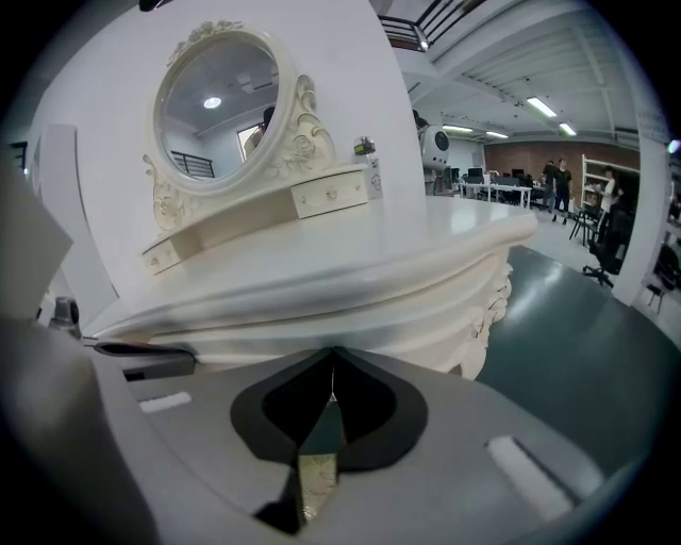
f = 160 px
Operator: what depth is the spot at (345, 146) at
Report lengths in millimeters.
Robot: 398 mm
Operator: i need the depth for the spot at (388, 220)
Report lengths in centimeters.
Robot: 16.6 cm
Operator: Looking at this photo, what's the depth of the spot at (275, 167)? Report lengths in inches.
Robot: 15.5 in
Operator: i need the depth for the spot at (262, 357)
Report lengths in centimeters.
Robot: 11.8 cm
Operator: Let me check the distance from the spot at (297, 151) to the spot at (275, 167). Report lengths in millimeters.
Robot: 77 mm
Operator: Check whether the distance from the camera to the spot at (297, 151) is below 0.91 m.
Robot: Yep
